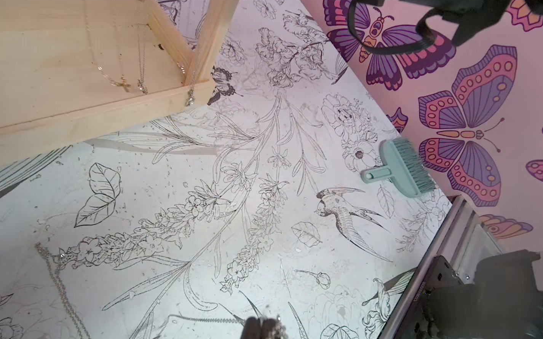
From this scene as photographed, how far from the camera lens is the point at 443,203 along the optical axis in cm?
54.5

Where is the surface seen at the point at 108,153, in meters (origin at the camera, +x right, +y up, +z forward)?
(-0.178, 0.016, 0.275)

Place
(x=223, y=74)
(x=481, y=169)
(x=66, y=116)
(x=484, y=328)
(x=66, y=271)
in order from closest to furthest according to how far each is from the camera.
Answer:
(x=66, y=271) < (x=66, y=116) < (x=484, y=328) < (x=223, y=74) < (x=481, y=169)

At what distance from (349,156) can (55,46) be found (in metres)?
0.443

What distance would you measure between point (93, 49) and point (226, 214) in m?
0.255

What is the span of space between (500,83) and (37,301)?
2.338 ft

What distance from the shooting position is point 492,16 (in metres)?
0.154

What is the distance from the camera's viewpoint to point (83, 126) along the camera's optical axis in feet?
0.831

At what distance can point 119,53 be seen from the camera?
337 millimetres

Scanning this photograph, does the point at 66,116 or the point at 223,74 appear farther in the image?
the point at 223,74

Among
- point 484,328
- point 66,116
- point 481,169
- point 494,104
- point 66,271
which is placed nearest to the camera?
point 66,271

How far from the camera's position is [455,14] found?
0.162 meters

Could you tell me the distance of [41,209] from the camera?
0.224 meters

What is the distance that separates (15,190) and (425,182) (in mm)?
623

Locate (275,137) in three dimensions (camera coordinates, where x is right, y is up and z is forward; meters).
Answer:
(0.005, 0.045, 0.405)

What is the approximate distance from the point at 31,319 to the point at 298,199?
300 millimetres

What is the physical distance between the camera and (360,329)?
32.2 cm

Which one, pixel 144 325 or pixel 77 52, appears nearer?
pixel 144 325

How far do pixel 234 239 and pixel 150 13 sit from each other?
321 millimetres

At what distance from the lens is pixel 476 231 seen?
21.60 inches

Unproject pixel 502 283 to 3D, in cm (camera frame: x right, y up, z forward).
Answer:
(26.6, -12.4, 29.8)

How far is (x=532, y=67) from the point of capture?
455 millimetres

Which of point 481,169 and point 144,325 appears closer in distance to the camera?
point 144,325
